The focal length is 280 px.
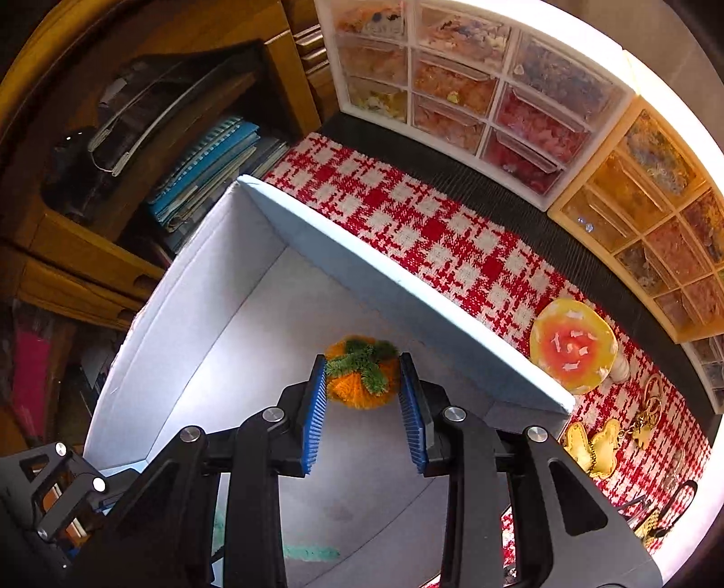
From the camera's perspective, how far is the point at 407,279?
3.26 inches

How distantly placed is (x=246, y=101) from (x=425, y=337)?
0.357m

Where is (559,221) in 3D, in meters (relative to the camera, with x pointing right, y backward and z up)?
(0.135, -0.151, 0.048)

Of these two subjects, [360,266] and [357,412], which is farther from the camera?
[357,412]

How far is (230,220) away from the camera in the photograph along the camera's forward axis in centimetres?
10.9

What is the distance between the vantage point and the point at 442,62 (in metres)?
0.111

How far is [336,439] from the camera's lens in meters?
0.134

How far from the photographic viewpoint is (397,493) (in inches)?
4.84

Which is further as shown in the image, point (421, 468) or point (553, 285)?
point (553, 285)

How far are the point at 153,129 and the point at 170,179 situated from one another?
0.077m

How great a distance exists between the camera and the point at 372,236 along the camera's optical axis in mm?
163

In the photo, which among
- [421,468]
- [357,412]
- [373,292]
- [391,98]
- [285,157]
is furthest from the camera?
[285,157]

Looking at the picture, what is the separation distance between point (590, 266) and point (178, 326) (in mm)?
253

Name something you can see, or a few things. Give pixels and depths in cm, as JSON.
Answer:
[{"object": "box", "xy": [172, 326], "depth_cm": 11.2}, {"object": "red-and-white checked cloth", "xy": [407, 217], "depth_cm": 16.4}, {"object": "orange pipe-cleaner pumpkin", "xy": [362, 391], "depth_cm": 10.7}, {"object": "yellow-orange round charm", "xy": [572, 346], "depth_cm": 11.0}]

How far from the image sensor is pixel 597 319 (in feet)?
0.320

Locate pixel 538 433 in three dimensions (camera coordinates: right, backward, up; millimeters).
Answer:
(53, -63, -43)

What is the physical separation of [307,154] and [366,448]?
196 mm

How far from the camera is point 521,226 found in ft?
0.512
